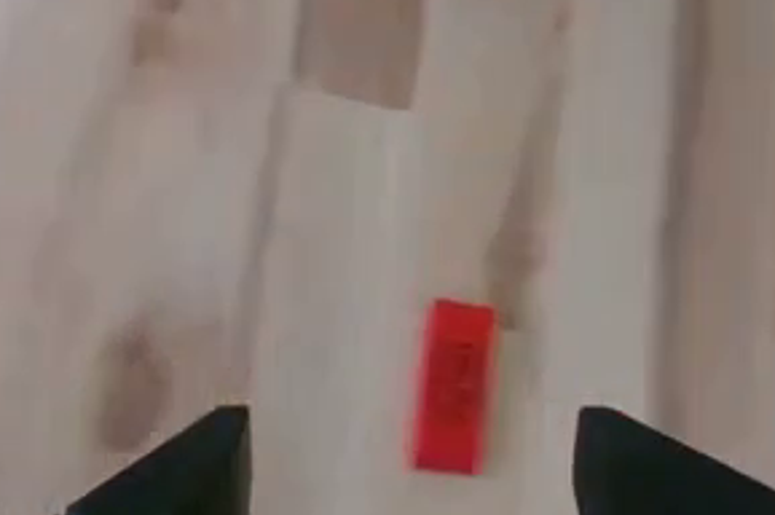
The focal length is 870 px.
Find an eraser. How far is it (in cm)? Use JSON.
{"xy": [457, 384], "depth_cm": 25.7}
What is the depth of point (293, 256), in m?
0.255
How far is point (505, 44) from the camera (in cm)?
28.1
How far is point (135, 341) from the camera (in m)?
0.242
